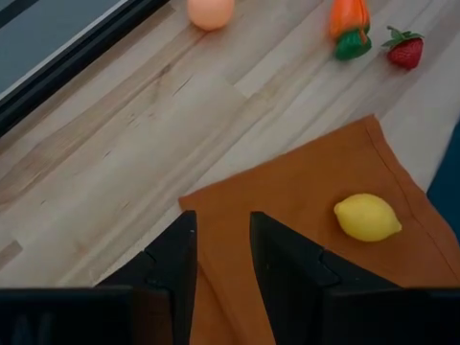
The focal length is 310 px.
After a quarter turn clockwise of the image, which of the strawberry at 406,43 or the lemon lies closer to the left edge? Answer: The lemon.
Mirror this picture across its vertical midline: is the lemon now right or left of centre? Answer: Left.
If a horizontal line swept up the image from its bottom edge, which would it touch first, the lemon or the strawberry at 406,43? Answer: The lemon.
If someone wants the gripper to back off from the strawberry at 406,43, which way, left or right, should they move it in the camera's view? Answer: Left.
Is the gripper's horizontal pixel coordinate larger or smaller than the strawberry at 406,43's, when x is measured from the left edge of the camera image? Answer: Smaller.
